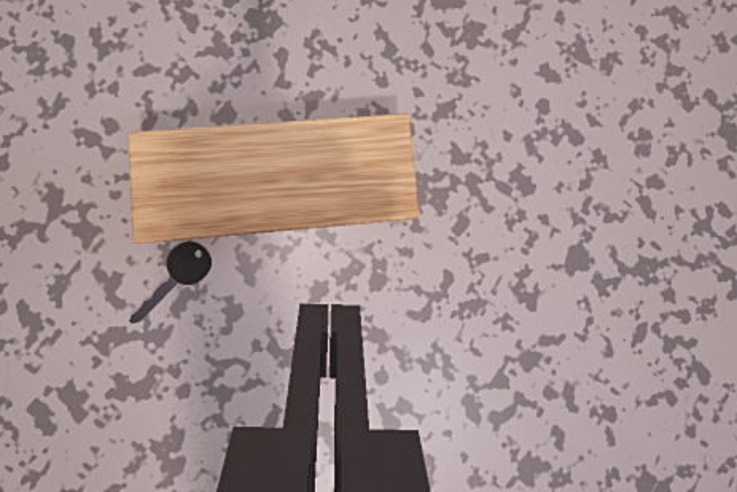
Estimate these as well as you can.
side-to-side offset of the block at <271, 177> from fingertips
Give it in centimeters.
Left: 3.0 centimeters

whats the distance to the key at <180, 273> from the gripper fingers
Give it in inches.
Approx. 4.5 inches

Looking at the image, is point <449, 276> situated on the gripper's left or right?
Right

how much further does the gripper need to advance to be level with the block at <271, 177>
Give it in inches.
Approx. 3.1 inches

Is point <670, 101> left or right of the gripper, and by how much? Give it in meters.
Right: 0.205 meters

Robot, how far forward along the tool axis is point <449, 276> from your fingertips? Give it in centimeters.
Approx. 9.1 centimeters

